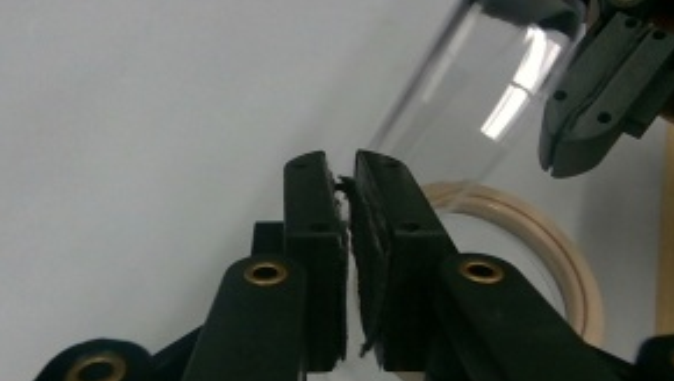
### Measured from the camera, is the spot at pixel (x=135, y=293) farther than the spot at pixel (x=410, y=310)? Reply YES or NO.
YES

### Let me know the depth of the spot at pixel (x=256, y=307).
2.7 inches

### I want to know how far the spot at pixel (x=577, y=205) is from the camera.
13.2 inches

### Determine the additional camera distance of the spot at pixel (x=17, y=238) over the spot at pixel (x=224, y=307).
6.9 inches

